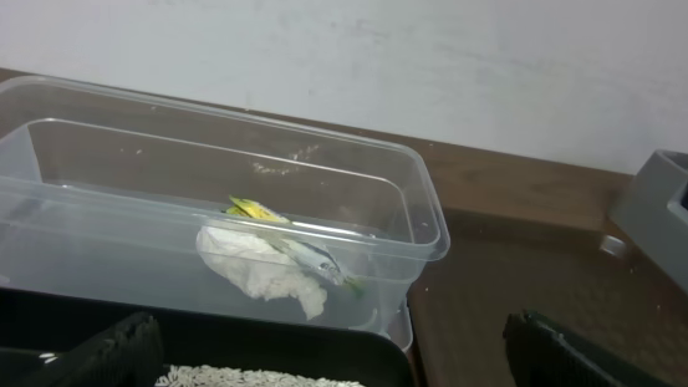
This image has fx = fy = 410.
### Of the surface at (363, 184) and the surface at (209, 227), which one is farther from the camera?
The surface at (363, 184)

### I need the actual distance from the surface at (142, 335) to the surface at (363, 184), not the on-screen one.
11.0 inches

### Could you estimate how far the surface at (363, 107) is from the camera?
23.7 inches

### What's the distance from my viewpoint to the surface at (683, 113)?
25.3 inches

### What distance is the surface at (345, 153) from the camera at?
13.3 inches

